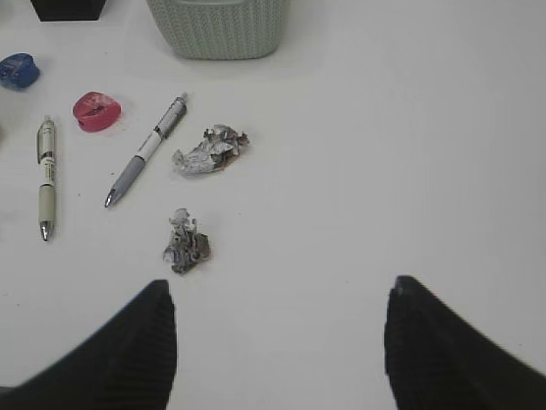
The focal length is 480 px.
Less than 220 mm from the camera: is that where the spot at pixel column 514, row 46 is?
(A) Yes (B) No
(B)
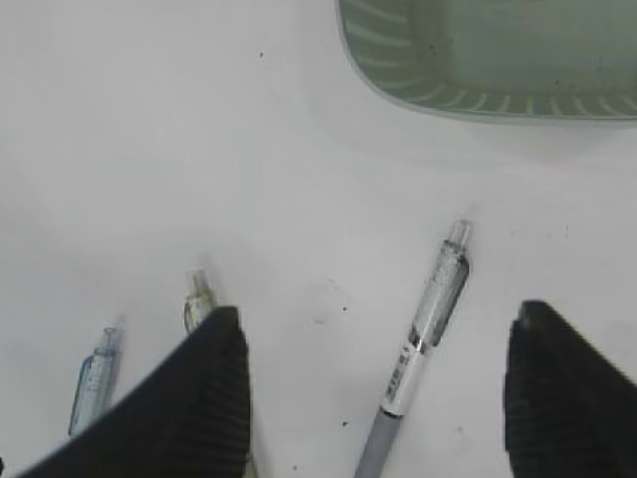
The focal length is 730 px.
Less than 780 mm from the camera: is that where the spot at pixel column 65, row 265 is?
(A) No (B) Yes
(B)
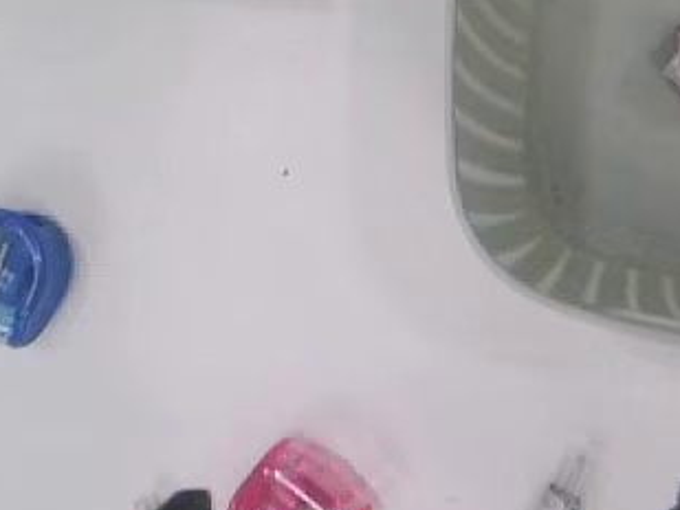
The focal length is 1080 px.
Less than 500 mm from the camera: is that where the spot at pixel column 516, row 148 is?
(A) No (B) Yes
(B)
